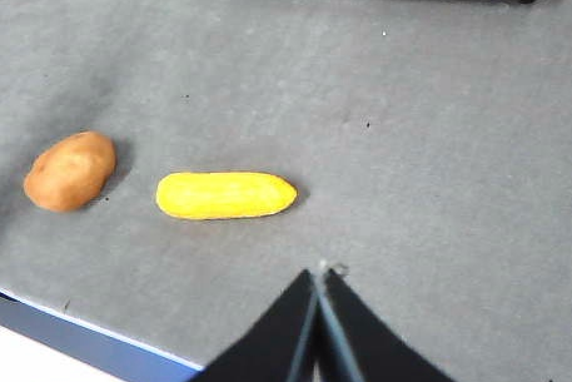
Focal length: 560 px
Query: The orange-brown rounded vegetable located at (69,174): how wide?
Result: I'd say 6.4 centimeters.
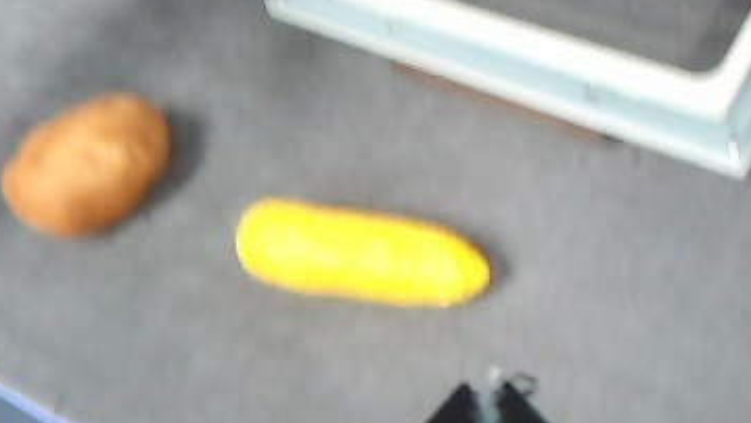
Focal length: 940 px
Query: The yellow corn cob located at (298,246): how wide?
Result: I'd say 4.4 centimeters.
